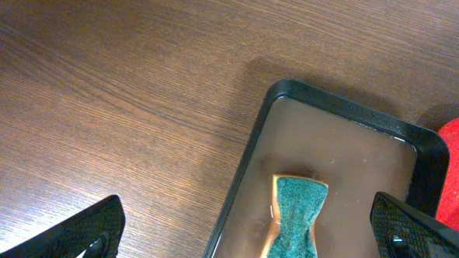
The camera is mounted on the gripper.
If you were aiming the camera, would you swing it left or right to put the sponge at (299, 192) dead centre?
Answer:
right
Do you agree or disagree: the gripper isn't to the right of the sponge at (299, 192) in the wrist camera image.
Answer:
agree
